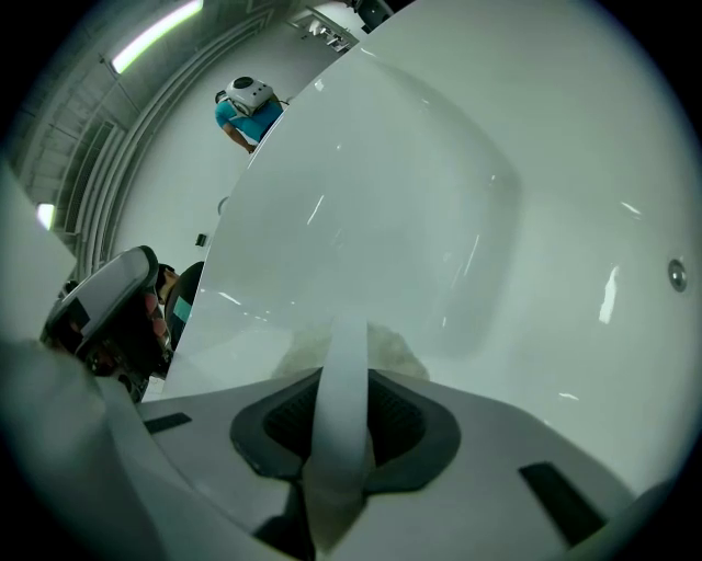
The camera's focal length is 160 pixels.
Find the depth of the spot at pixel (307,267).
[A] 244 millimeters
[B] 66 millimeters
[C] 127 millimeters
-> [A]
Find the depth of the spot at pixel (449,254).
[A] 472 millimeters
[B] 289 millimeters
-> [B]
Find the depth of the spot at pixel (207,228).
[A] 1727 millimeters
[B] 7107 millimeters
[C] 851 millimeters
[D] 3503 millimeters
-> [A]
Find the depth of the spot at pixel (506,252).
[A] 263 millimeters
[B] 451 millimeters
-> [A]
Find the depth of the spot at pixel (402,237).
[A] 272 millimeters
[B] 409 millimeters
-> [A]
